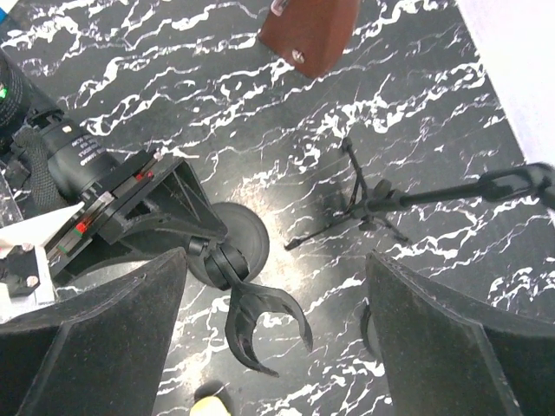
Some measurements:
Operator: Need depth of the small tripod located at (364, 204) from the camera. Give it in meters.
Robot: 0.402
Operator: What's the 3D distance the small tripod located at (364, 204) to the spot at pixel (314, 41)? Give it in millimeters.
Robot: 214
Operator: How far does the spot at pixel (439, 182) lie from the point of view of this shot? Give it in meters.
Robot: 0.513
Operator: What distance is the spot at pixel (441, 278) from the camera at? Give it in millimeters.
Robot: 506
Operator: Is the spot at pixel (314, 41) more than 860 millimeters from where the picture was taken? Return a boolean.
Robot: false
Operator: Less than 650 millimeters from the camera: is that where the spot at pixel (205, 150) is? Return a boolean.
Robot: true
